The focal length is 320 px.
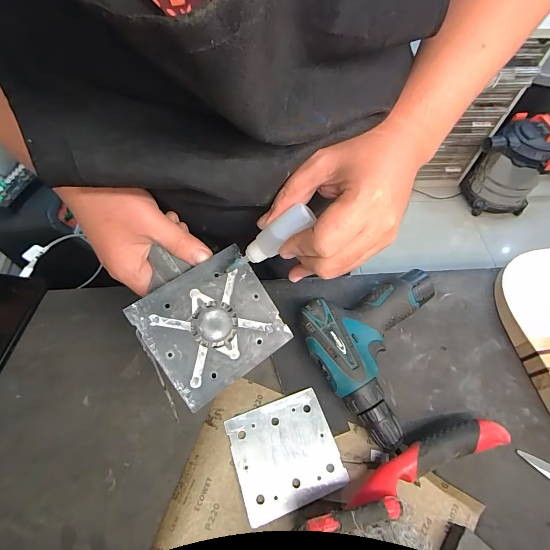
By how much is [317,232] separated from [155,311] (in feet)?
0.51

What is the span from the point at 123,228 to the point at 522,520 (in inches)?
19.51

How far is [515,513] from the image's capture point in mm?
345

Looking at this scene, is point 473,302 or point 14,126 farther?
point 473,302

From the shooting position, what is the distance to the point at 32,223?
0.64m

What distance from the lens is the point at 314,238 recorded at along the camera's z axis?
22.4 centimetres

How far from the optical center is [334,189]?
0.821 ft

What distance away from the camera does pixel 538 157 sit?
1.28 meters

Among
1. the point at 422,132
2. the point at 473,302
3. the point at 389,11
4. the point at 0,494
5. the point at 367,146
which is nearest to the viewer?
the point at 389,11

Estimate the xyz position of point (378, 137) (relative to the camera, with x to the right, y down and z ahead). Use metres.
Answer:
(0.080, -0.107, 0.251)

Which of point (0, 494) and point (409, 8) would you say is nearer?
point (409, 8)

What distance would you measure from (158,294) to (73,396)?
8.76 inches

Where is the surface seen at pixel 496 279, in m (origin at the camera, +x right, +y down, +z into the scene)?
(0.335, 0.007, 0.490)

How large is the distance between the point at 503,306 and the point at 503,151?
3.944 ft

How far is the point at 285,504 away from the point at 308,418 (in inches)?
3.46

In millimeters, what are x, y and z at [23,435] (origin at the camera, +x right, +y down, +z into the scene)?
(-285, 182, 368)

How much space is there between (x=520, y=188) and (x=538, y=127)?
268mm

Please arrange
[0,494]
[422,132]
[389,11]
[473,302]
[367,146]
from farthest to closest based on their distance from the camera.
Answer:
[473,302]
[0,494]
[422,132]
[367,146]
[389,11]

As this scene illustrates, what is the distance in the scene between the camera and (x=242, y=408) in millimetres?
387

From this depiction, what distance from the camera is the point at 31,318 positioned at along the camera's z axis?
0.43 meters

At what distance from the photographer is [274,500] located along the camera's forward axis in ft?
1.11

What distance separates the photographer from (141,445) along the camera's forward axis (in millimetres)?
366

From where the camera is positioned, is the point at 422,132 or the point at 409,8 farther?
the point at 422,132
